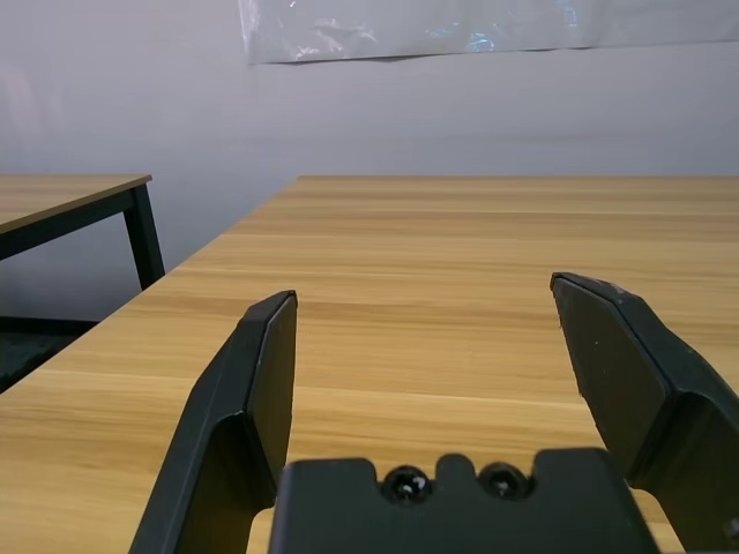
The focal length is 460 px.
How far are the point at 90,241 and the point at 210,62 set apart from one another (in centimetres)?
71.2

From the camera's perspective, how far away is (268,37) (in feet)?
3.518

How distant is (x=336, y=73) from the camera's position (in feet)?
3.569

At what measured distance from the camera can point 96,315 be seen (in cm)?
155.9

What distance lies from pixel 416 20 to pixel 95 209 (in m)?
0.774

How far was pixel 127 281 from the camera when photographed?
4.840 feet

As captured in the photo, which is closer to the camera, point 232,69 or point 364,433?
point 364,433

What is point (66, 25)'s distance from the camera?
1188mm

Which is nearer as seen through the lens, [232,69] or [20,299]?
[232,69]

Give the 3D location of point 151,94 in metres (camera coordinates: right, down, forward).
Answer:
(-0.589, -0.507, 1.222)

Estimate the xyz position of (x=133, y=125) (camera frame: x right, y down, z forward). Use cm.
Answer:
(-66.5, -43.9, 127.2)

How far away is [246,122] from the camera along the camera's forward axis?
1.198 m

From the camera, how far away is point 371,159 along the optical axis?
115.9 centimetres

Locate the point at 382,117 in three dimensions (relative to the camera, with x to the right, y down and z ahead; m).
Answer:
(0.034, -0.400, 1.108)

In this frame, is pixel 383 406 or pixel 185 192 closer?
pixel 383 406

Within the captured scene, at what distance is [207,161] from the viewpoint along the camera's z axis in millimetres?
1271

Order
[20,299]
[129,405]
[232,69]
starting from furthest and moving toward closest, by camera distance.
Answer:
[20,299], [232,69], [129,405]

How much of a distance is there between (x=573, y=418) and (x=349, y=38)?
3.304 feet

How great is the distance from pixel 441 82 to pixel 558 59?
254mm

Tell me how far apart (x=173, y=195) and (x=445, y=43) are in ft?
2.838

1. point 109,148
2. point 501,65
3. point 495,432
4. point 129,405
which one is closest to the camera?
point 495,432

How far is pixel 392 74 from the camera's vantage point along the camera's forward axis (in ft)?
3.481

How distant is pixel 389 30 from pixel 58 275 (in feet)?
4.347
